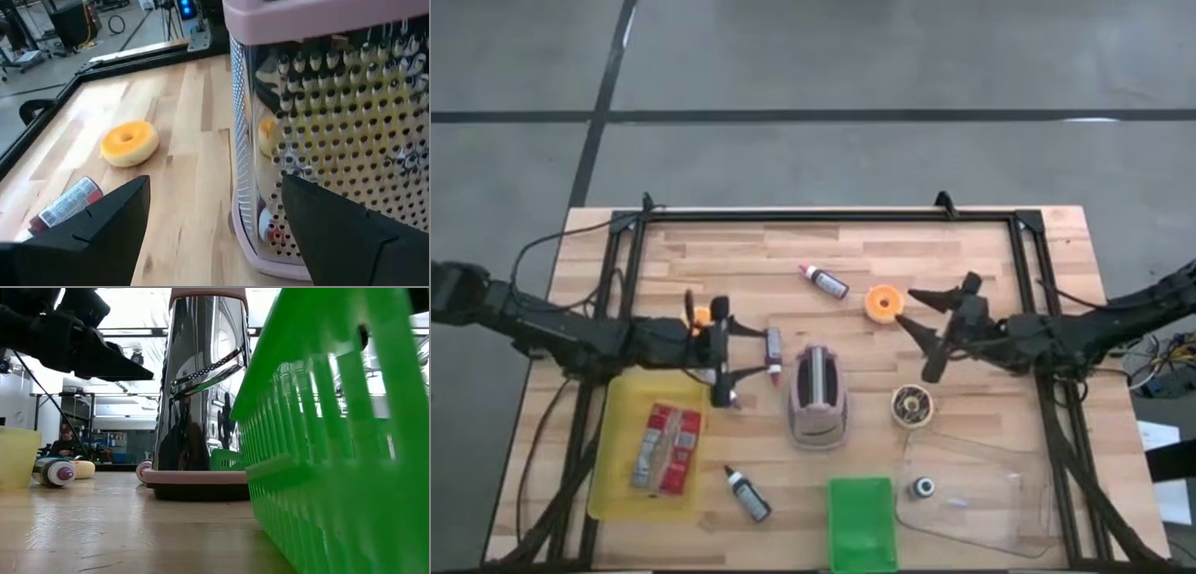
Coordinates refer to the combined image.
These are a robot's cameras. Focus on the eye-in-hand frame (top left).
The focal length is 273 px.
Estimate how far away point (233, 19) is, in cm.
12.9
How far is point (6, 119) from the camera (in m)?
2.821
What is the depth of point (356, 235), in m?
0.066
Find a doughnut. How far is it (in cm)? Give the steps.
Position in the image: (129, 143)
Edges: (101, 153), (157, 134)
Apparent size = sqrt((157 - 101)**2 + (153 - 134)**2) = 59 px
True size ~ 8.1 cm
Distance = focal length * true size / apparent size = 273 * 8.1 / 59 = 37.5 cm
